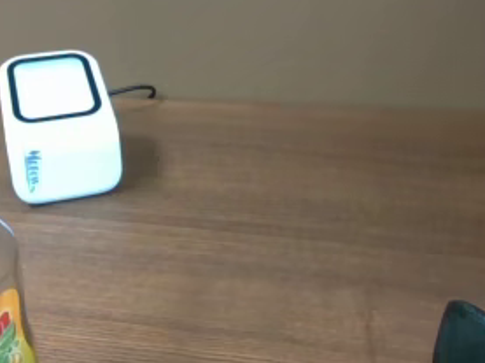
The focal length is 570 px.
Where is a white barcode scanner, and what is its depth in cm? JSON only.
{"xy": [56, 111], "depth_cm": 46.4}
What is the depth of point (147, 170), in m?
0.50
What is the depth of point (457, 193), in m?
0.46
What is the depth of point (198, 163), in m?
0.51
